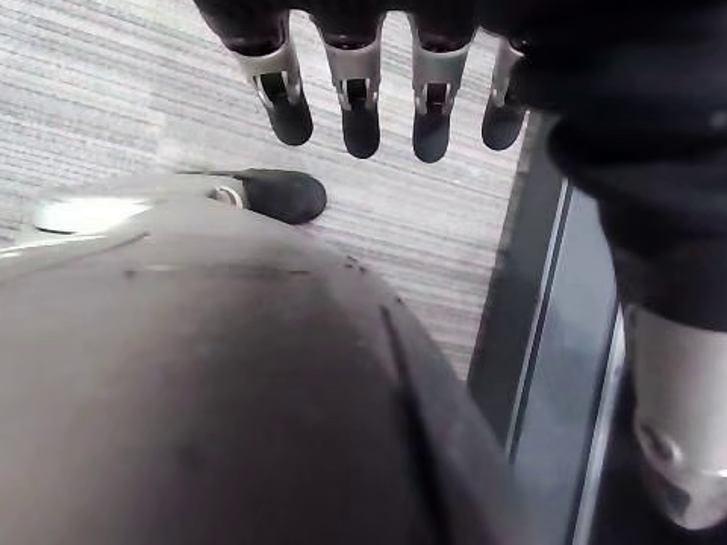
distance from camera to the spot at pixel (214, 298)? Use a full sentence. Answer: Along the camera's viewing axis, the spot at pixel (214, 298) is 0.105 meters out.
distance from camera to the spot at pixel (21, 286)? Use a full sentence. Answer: Along the camera's viewing axis, the spot at pixel (21, 286) is 0.104 meters out.
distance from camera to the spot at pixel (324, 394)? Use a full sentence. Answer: Along the camera's viewing axis, the spot at pixel (324, 394) is 0.076 meters out.
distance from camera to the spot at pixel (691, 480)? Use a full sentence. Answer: Along the camera's viewing axis, the spot at pixel (691, 480) is 0.077 meters out.
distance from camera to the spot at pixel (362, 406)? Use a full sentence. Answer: Along the camera's viewing axis, the spot at pixel (362, 406) is 0.075 meters out.
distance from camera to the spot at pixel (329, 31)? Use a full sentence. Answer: Along the camera's viewing axis, the spot at pixel (329, 31) is 0.107 meters out.
